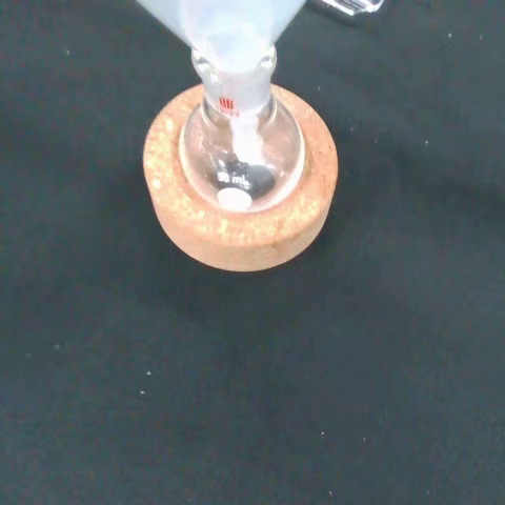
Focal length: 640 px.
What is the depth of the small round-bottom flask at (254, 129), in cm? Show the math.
Actual size ~ 4.6 cm
Edges: (181, 133), (299, 127)
Size in pixels = sqrt((299 - 181)**2 + (133 - 127)**2) = 118 px
Distance = focal length * actual size / size in pixels = 640 * 4.6 / 118 = 24.9 cm
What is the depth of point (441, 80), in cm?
33.3
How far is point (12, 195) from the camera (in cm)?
27.3
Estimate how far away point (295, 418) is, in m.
0.257
